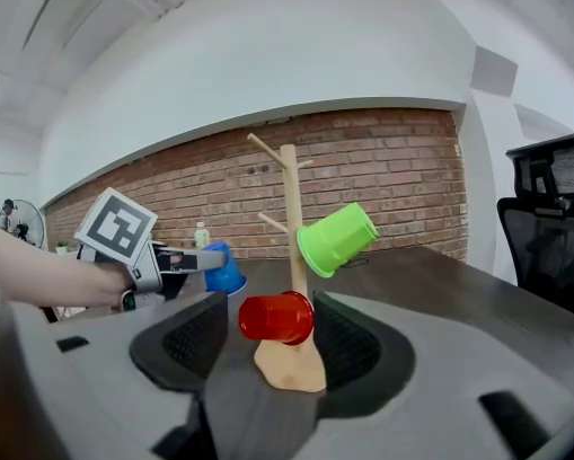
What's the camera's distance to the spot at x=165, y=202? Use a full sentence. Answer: From the lens, the spot at x=165, y=202 is about 88.1 centimetres away.
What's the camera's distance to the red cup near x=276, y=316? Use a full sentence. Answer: From the lens, the red cup near x=276, y=316 is about 17.9 centimetres away.
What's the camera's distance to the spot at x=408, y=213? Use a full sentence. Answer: From the lens, the spot at x=408, y=213 is about 73.6 centimetres away.
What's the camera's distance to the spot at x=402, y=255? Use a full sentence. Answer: From the lens, the spot at x=402, y=255 is about 67.5 centimetres away.
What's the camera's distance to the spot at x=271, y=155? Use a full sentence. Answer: From the lens, the spot at x=271, y=155 is about 19.5 centimetres away.
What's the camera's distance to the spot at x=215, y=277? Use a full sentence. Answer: From the lens, the spot at x=215, y=277 is about 24.1 centimetres away.
